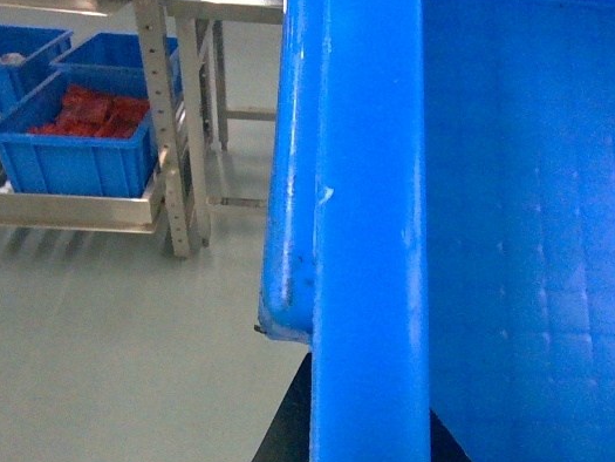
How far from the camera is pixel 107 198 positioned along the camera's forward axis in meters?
1.215

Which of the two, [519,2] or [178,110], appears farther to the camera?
[178,110]

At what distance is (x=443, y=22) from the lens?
269 millimetres

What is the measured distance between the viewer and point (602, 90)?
0.863ft

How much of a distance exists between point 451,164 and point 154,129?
1.195 metres

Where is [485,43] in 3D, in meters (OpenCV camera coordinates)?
(0.097, -0.102, 0.264)

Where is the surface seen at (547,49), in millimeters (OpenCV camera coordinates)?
(132, -100, 267)

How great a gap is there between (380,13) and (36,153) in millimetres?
1285

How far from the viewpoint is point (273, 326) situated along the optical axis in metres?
0.075

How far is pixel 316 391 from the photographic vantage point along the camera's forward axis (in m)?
0.061

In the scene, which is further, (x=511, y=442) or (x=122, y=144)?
(x=122, y=144)

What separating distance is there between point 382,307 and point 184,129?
1.379 m

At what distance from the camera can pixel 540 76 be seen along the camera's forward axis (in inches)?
10.29

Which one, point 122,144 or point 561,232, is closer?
point 561,232

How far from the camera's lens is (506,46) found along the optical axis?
26.4 cm

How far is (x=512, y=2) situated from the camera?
0.271 m

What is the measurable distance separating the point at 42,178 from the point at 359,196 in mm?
1326

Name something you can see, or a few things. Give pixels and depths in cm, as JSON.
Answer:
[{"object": "shelf", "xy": [40, 210], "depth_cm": 123.0}]
